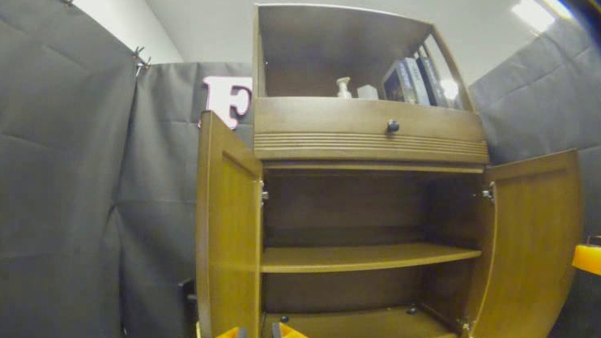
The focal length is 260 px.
<question>distance from camera to the spot at (182, 274) (centimetres)?</question>
<answer>Around 88.8 cm</answer>
<question>Is the spot at (45, 134) nearer than 20 cm to the camera or not? (Y/N)</question>
<answer>N</answer>
<question>What's the distance from my viewpoint to the spot at (438, 122) (centimetres)?</question>
<answer>Around 57.4 cm</answer>
<question>Tell me how far into the scene the spot at (460, 228) sits, measured from the camera. [centimetres]</question>
<answer>Around 65.3 cm</answer>
<question>the depth at the spot at (180, 131) (centimetres)?</question>
<answer>Around 105.9 cm</answer>
